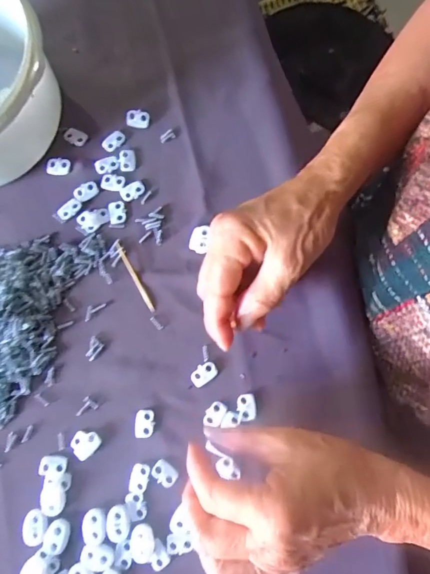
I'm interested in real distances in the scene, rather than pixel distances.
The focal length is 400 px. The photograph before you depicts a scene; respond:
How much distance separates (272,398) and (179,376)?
0.072m

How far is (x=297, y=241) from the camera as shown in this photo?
238 millimetres

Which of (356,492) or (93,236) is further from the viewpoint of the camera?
(93,236)

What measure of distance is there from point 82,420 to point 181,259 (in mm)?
142

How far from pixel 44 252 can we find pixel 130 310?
3.33 inches

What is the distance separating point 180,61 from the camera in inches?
14.02

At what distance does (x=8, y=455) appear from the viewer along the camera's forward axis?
288 mm

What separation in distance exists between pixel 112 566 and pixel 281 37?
737 millimetres

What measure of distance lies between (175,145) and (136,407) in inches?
8.52

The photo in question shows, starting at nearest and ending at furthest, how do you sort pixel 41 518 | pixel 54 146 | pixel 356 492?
1. pixel 356 492
2. pixel 41 518
3. pixel 54 146

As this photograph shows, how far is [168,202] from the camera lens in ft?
1.071

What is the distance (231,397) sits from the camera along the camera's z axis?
297 mm

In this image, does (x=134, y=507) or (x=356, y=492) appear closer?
(x=356, y=492)

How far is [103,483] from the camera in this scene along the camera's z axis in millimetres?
285

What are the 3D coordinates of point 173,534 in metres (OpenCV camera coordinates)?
(-0.029, 0.173, 0.277)

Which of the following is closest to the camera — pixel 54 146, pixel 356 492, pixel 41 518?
pixel 356 492

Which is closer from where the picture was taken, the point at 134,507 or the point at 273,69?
the point at 134,507

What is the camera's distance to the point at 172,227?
32.3cm

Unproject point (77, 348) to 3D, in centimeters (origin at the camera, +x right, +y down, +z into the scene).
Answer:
(-10.6, 4.7, 30.4)

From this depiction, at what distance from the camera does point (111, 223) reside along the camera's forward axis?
0.323m

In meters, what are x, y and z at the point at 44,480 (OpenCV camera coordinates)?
(-0.122, 0.138, 0.283)

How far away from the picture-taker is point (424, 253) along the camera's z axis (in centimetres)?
25.4

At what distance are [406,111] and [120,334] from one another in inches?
10.23
